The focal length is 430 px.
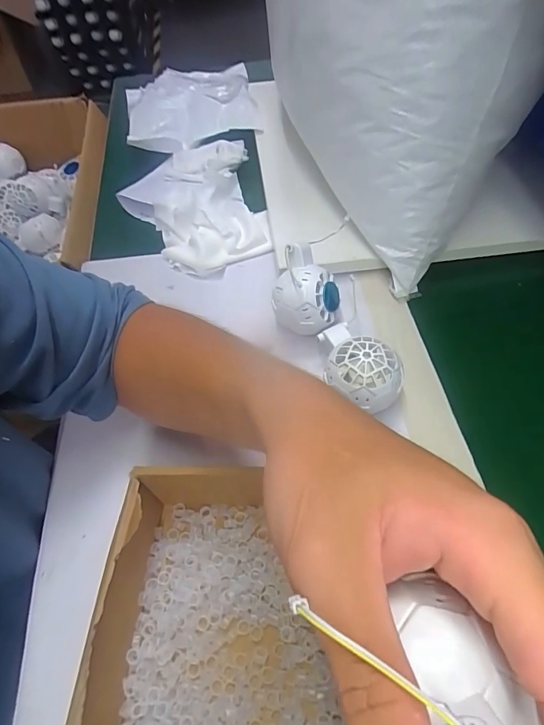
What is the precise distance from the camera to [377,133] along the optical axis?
0.36 m

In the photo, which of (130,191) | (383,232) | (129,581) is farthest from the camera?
(130,191)

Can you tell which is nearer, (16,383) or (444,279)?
(16,383)

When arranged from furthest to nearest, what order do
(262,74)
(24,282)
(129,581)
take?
(262,74)
(129,581)
(24,282)

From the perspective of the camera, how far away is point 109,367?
1.012 ft

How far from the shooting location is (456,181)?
0.37 m

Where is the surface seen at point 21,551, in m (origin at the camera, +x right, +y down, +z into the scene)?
(-0.188, 0.141, 0.322)

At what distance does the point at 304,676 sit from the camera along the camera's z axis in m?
0.27

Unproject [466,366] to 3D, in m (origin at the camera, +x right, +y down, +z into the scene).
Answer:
(0.215, 0.005, 0.474)

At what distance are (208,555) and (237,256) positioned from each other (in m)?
0.30

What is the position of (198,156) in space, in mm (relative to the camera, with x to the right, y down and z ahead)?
(-96, -267, 558)

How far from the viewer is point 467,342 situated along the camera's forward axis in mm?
468

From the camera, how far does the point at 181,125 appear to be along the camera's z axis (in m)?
0.60

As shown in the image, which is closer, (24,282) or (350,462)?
(350,462)

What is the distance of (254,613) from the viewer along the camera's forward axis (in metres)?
0.29

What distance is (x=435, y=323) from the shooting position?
45.0 centimetres

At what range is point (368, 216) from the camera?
416 mm

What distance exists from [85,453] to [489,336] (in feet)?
1.39

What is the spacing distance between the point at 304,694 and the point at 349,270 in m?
0.35

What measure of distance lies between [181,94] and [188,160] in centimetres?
11.6

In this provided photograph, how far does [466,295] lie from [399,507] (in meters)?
0.38

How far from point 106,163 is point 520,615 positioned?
72.0 centimetres

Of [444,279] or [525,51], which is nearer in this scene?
[525,51]
